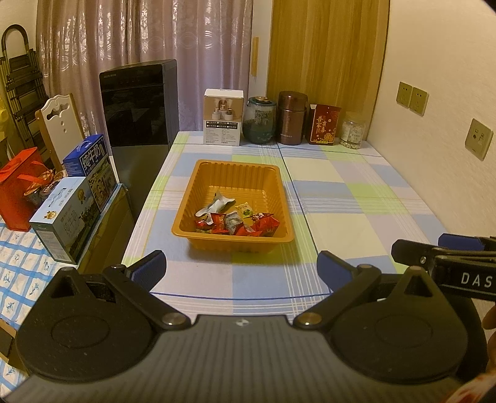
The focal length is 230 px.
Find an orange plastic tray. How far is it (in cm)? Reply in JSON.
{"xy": [236, 174], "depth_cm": 60.3}
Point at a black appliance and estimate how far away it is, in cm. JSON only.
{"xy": [138, 105], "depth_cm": 89.7}
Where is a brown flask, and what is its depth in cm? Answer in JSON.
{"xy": [291, 118], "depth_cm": 80.9}
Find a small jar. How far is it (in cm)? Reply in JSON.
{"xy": [352, 130], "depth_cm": 84.2}
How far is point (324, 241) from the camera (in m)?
0.48
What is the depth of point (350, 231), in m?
0.50
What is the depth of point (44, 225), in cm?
53.8
